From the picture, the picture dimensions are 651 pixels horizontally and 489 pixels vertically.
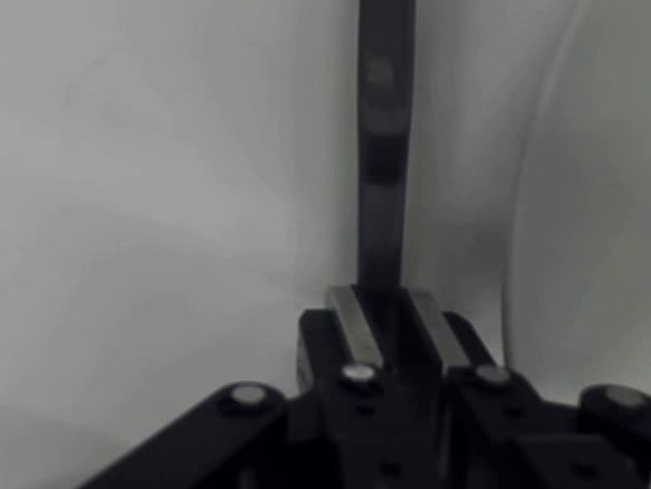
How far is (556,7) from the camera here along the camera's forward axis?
16.6 centimetres

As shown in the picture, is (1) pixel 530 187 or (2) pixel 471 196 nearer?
(1) pixel 530 187

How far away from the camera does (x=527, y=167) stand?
0.491 feet

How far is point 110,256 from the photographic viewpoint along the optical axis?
0.578 feet

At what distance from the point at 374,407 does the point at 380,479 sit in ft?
0.06

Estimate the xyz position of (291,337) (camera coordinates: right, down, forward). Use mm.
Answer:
(-8, 21, 176)

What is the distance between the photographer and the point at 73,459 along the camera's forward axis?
182 millimetres

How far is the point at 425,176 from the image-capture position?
0.17 meters

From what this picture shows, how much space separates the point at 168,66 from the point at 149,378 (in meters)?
0.07

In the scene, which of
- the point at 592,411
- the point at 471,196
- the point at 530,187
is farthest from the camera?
the point at 471,196

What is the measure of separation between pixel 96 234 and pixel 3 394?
0.155 feet

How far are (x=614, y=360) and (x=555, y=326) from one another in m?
0.01

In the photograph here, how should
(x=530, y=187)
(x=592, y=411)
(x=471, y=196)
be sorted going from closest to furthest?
(x=592, y=411), (x=530, y=187), (x=471, y=196)

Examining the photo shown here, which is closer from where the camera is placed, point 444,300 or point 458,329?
point 458,329

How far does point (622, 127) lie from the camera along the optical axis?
153mm

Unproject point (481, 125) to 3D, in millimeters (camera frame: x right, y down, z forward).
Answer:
(33, -25, 169)

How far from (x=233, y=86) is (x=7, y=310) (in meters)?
0.08

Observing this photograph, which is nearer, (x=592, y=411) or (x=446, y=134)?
(x=592, y=411)

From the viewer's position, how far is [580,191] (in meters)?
0.15

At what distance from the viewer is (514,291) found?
0.505 feet

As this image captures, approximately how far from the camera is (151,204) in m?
0.17

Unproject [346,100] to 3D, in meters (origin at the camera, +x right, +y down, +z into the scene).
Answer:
(0.004, -0.031, 0.170)

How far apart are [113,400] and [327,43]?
0.10 metres
